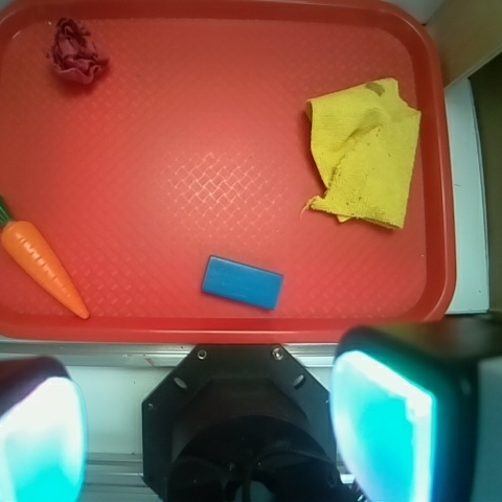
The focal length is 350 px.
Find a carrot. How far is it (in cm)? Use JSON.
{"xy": [40, 263], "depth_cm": 26.0}
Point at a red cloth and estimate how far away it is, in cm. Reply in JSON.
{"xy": [77, 51], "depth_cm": 25.9}
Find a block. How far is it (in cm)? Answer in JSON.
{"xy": [241, 282], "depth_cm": 27.0}
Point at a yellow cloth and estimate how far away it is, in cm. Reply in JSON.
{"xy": [365, 152], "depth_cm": 26.8}
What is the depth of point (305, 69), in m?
0.294
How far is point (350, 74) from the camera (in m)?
0.295
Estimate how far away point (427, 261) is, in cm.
28.6
